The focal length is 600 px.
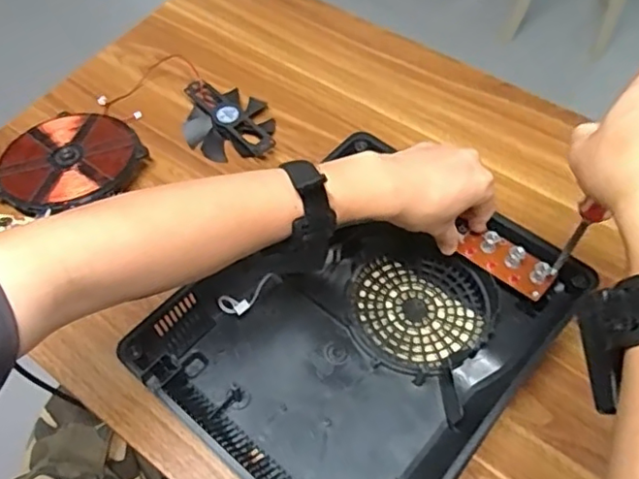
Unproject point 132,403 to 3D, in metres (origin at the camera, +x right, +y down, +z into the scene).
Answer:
(-0.171, 0.151, 0.527)

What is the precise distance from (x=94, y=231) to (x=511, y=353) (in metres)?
0.38

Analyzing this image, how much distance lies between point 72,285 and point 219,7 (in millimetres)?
598

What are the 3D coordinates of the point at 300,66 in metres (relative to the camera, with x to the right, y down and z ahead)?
(-0.027, -0.222, 0.781)

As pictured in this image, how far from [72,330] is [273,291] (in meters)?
0.20

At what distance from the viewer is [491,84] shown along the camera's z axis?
77.1cm

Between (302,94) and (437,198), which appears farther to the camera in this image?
(302,94)

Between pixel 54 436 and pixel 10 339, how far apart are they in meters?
0.43

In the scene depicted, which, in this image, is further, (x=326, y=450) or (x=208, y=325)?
(x=208, y=325)

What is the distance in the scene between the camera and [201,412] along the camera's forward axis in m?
0.51

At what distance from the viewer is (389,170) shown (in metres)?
0.47

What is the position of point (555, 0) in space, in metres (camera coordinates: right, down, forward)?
(0.709, -0.726, 1.949)

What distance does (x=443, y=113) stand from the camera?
2.420ft

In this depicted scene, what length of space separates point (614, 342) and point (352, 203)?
7.71 inches

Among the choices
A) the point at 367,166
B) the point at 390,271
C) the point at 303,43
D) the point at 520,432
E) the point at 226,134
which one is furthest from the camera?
the point at 303,43

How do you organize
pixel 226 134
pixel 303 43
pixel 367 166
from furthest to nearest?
1. pixel 303 43
2. pixel 226 134
3. pixel 367 166

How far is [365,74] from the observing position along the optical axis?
771 millimetres

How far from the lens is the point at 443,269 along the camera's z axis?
60.5cm

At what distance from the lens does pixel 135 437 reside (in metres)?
0.52

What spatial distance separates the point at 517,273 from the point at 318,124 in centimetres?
29.8

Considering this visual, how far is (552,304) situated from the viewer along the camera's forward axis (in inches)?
22.37

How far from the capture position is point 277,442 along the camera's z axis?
0.50 m
